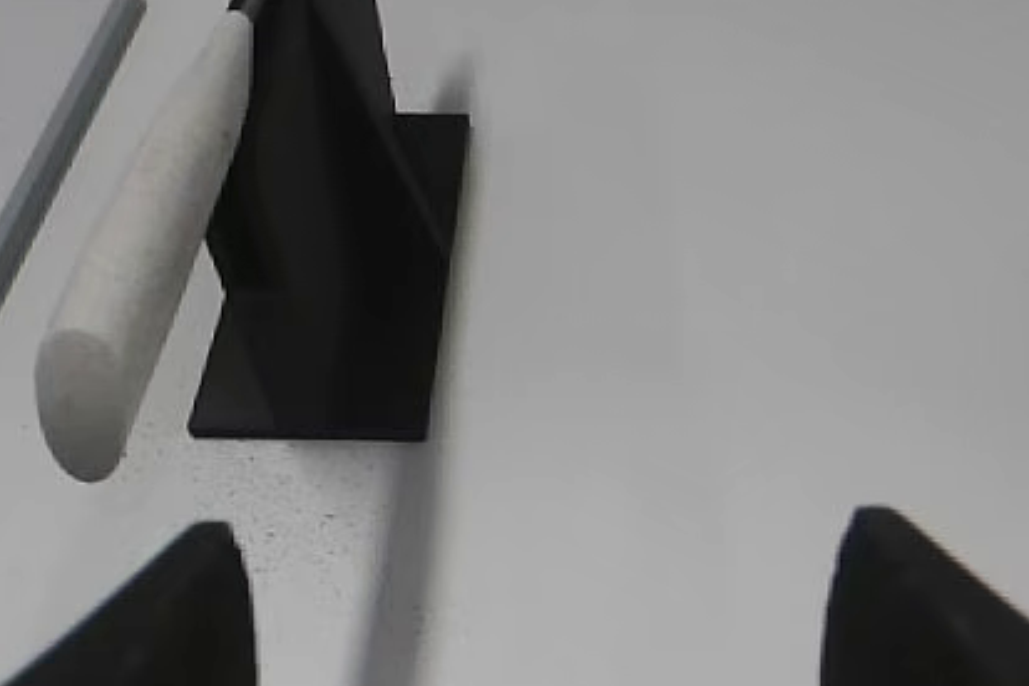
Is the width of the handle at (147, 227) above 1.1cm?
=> yes
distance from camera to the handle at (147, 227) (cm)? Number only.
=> 25.2
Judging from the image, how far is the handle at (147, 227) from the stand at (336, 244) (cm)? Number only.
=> 13.9
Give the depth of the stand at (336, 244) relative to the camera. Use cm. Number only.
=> 39.0
